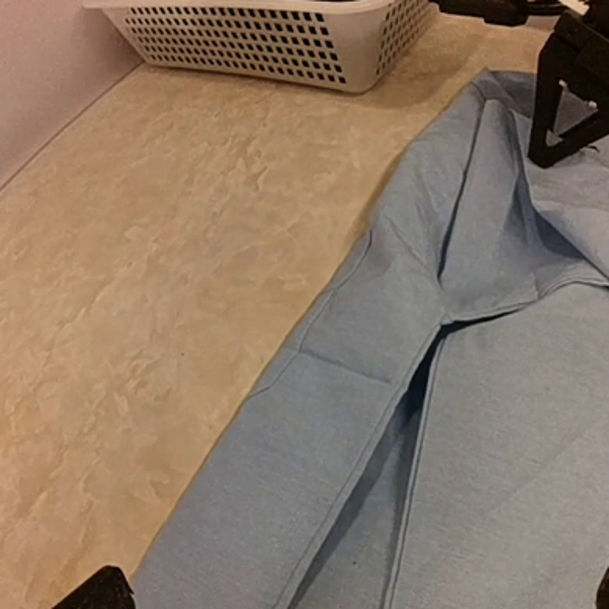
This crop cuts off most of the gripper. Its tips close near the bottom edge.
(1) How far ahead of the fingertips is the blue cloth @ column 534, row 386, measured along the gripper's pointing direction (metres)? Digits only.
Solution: 0.16
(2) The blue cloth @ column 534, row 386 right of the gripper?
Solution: yep
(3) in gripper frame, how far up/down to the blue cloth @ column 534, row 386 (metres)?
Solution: down by 0.05
